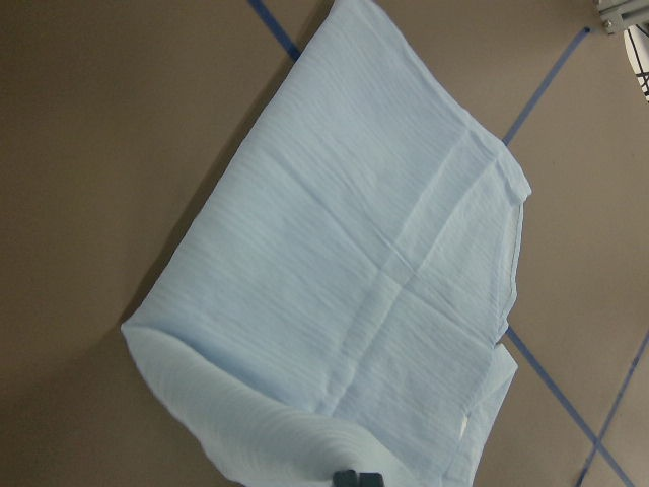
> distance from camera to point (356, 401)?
42.3 cm from the camera.
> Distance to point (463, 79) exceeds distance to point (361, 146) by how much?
Estimated 6.2 cm.
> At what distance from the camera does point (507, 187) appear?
51.3 cm or so.
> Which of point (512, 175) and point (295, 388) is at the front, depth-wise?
It looks like point (295, 388) is nearer.
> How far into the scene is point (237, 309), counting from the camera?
Close to 36.3 cm.
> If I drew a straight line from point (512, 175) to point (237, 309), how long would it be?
33.9 cm or so.
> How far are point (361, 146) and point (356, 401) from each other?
They're about 22.6 cm apart.
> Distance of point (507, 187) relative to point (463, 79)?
Straight line: 12.5 cm.
